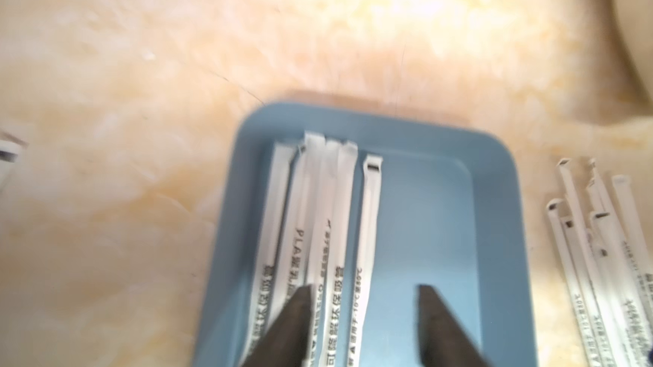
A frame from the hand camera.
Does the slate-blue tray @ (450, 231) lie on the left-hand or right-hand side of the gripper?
right
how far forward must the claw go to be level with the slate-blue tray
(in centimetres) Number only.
8.9
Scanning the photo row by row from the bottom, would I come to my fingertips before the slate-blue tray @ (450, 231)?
yes
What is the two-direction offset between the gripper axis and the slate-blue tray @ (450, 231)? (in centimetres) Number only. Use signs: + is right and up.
[6.9, -5.0]
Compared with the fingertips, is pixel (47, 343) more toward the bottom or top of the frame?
bottom
